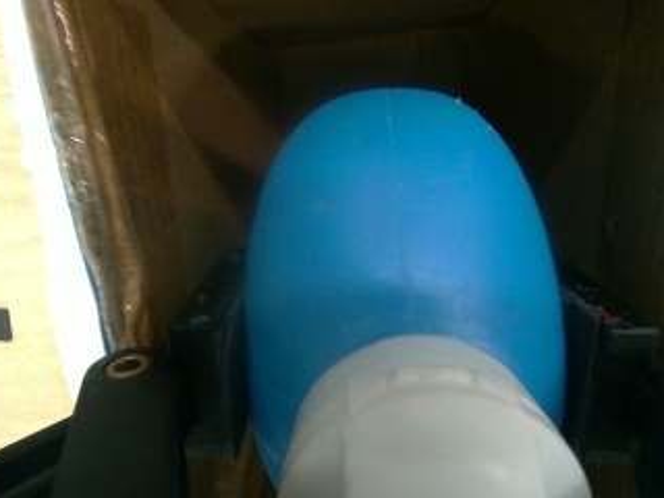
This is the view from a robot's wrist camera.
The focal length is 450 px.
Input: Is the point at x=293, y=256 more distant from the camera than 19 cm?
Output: no
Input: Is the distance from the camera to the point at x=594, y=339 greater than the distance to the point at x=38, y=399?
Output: no
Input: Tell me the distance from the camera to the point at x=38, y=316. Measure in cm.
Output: 29.4
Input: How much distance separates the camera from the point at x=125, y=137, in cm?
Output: 8.8
